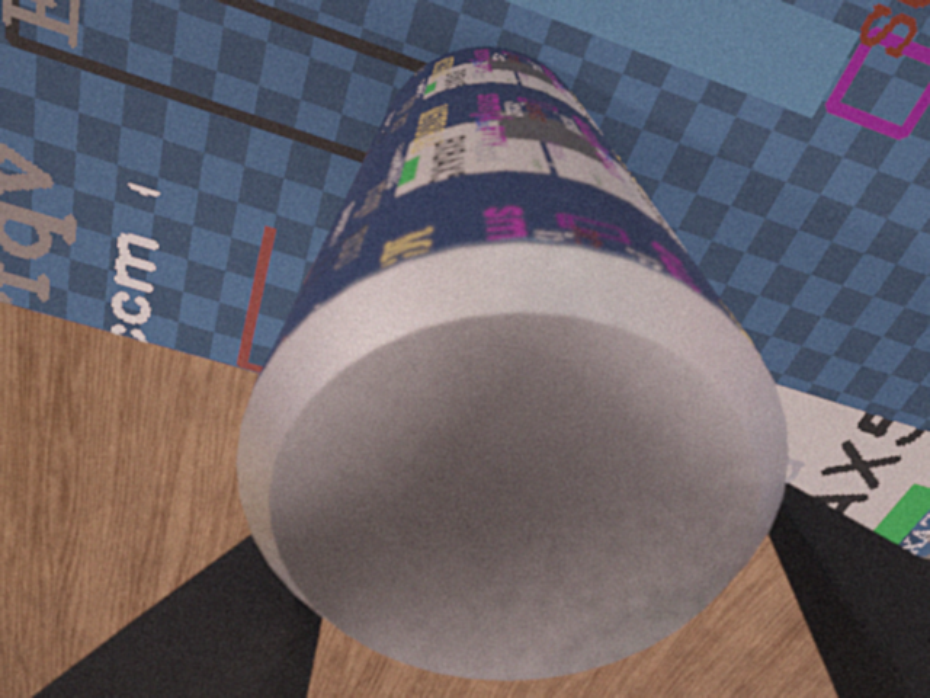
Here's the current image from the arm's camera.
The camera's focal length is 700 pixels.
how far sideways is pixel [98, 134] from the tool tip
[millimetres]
left 108 millimetres
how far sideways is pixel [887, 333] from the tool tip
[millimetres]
right 112 millimetres
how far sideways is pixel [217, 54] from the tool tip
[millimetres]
left 74 millimetres
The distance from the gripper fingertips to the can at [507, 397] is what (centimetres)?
roughly 4.7 centimetres
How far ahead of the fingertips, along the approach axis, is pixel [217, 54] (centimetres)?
roughly 10.5 centimetres
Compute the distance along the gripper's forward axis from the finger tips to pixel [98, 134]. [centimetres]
roughly 10.4 centimetres
